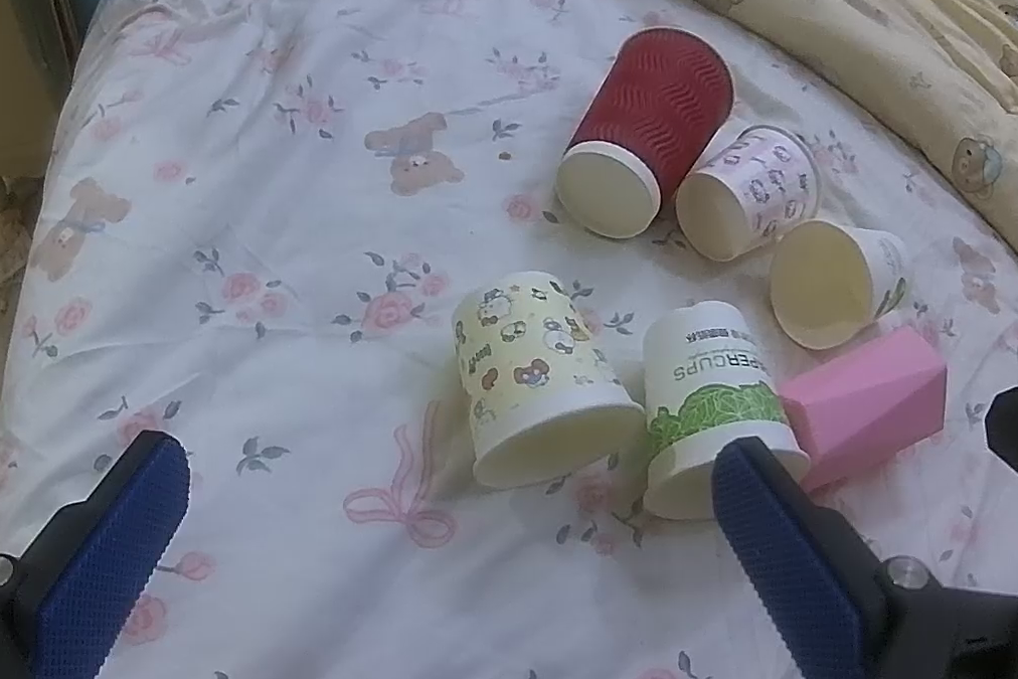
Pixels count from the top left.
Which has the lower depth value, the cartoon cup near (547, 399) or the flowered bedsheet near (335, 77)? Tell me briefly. Closer: the cartoon cup
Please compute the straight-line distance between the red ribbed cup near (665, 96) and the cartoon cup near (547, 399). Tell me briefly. Close to 0.213 m.
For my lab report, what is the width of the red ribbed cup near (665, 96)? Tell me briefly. roughly 0.068 m
